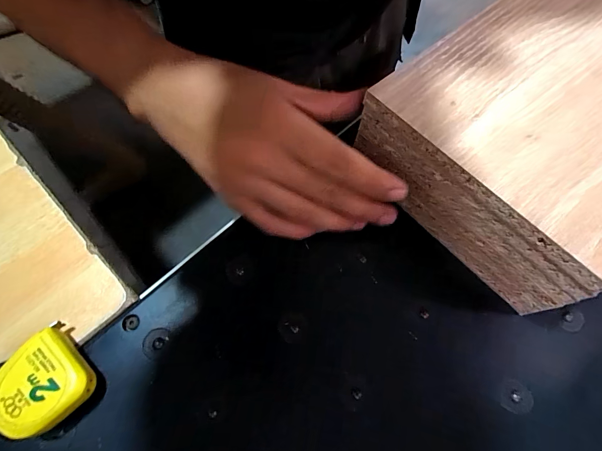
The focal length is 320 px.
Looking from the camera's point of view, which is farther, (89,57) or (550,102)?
(89,57)

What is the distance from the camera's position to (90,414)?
19.5 centimetres

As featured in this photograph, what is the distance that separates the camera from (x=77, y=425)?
192mm

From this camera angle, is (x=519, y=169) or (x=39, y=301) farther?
(x=39, y=301)

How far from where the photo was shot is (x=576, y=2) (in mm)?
271

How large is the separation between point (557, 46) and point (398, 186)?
169 millimetres

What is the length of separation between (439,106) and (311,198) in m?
0.104

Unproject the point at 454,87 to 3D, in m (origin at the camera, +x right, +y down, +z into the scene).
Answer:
(0.103, -0.093, 0.224)

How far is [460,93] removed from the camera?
0.731 ft

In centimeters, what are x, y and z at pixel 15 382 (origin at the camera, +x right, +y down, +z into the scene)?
(-16.7, 9.2, 17.9)

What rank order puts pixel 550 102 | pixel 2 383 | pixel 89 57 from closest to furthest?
pixel 2 383 < pixel 550 102 < pixel 89 57

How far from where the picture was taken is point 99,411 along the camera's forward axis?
0.197 metres

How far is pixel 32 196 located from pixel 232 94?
0.196 m

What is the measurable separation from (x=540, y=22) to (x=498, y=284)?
204 mm

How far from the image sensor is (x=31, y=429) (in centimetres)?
17.0

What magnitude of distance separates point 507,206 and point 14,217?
353 millimetres

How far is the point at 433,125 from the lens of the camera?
0.209 meters

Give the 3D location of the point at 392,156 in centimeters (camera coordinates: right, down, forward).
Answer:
(6.7, -5.0, 23.9)

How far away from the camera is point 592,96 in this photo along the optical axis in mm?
227

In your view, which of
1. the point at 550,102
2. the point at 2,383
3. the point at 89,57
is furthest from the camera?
the point at 89,57

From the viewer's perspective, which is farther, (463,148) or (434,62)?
(434,62)

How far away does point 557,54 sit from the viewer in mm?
244

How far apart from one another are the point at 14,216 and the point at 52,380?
14.6 centimetres
